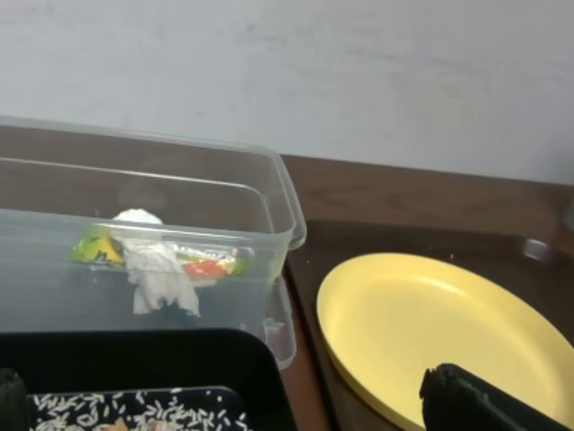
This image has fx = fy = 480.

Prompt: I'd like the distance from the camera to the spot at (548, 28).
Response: Roughly 0.604 metres.

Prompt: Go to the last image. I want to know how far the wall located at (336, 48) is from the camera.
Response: That's 0.568 metres.

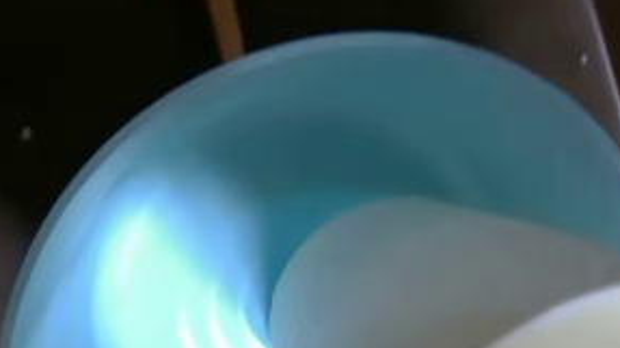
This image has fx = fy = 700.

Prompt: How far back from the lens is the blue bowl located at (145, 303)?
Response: Roughly 0.143 metres from the viewpoint.

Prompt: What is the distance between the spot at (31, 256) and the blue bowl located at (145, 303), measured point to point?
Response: About 0.025 metres.

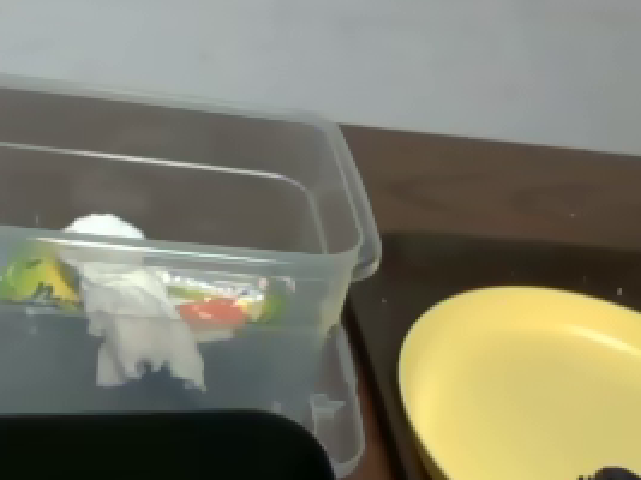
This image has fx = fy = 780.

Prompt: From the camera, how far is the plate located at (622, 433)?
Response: Estimated at 0.364 metres.

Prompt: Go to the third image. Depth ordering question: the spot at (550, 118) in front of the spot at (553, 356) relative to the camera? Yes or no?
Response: No

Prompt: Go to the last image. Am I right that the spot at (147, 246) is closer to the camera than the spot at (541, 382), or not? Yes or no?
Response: Yes

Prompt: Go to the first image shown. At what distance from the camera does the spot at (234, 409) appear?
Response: Approximately 0.272 metres.

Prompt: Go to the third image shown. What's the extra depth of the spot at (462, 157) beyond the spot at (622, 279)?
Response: 0.126 metres behind.

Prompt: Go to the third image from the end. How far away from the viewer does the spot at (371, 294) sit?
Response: Looks like 0.391 metres.

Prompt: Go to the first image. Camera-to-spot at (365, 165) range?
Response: The depth is 0.644 metres.

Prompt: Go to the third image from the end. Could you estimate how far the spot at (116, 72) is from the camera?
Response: Approximately 0.530 metres.

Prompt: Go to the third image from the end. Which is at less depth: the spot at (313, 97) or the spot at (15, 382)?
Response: The nearer one is the spot at (15, 382).

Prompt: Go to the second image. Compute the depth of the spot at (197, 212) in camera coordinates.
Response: Close to 0.142 metres.

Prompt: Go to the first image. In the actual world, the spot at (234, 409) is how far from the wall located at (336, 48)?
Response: Around 0.435 metres.

